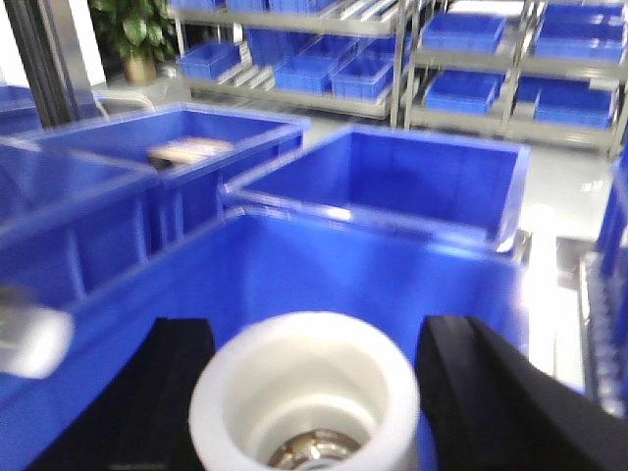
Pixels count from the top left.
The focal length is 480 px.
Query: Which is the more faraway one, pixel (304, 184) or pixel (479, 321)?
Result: Pixel (304, 184).
